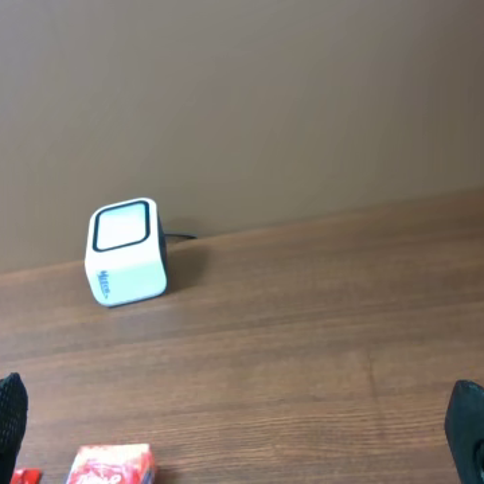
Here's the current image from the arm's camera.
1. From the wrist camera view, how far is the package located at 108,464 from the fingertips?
8.3 inches.
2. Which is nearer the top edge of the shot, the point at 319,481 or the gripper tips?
The gripper tips.
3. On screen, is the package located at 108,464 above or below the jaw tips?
Below.
